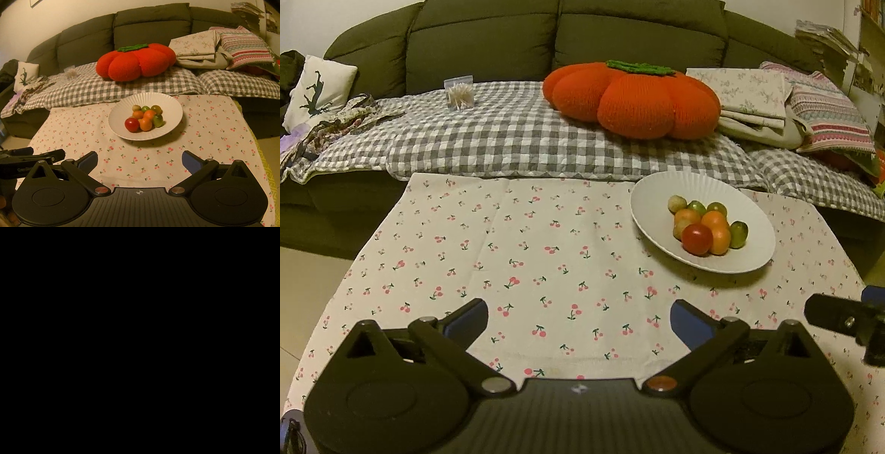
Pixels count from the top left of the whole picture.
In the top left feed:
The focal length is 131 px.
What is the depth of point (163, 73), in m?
0.525
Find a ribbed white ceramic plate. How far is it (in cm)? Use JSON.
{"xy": [168, 108], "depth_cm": 39.0}
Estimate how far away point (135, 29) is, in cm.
78.9
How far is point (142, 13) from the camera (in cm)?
72.7
